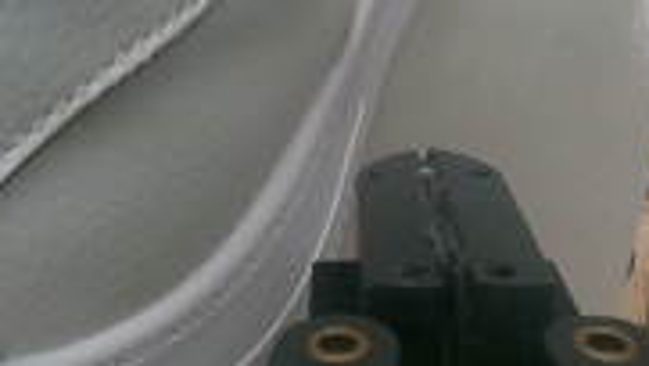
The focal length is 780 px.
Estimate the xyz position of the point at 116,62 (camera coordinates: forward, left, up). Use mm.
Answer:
(95, 25, 15)

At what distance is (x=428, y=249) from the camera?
0.09 meters

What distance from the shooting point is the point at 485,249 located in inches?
3.33

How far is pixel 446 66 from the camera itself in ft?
0.63

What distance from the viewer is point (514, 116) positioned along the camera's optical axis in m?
0.18

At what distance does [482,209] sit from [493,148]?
0.08 metres

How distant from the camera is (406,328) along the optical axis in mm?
80

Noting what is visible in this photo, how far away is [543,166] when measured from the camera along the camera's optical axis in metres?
0.17

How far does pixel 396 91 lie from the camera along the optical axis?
188 mm

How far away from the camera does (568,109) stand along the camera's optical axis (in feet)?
0.58

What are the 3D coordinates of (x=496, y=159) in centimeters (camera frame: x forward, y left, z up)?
(17.2, -3.8, 0.5)

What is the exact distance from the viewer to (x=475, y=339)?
0.08 metres

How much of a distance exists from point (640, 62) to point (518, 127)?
0.119ft

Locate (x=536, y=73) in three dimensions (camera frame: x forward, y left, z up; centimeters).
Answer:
(18.5, -5.1, 2.6)
